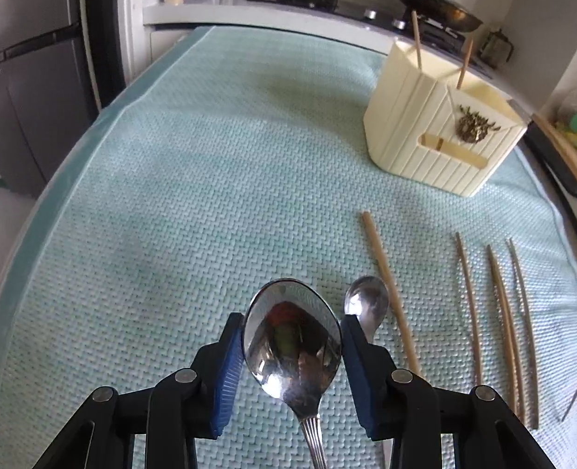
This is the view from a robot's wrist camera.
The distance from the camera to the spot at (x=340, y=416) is 163 mm.
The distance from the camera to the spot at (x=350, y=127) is 357 mm.
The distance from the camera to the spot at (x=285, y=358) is 100 mm.
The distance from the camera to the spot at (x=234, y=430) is 148 mm.
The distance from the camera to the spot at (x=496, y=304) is 236 mm.
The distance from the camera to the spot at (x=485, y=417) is 50 mm.
